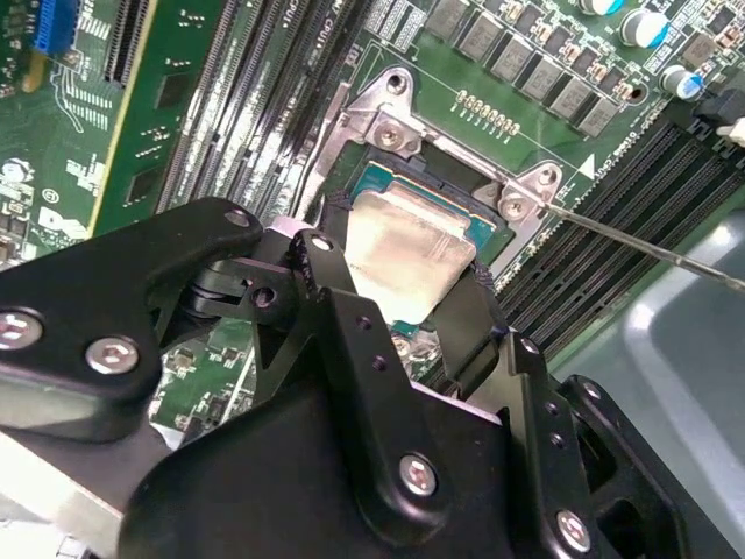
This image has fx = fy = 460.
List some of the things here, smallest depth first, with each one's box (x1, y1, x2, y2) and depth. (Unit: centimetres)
1. black RAM slot: [105, 0, 149, 87]; 11.6 cm
2. white blue cylindrical capacitor: [619, 8, 669, 49]; 11.6 cm
3. blue connector: [35, 0, 79, 55]; 11.6 cm
4. white blue cylindrical capacitor: [660, 65, 704, 100]; 12.5 cm
5. metal CPU socket bracket: [298, 66, 562, 275]; 13.2 cm
6. green motherboard: [0, 0, 745, 439]; 13.8 cm
7. black RAM slot: [498, 104, 745, 359]; 14.4 cm

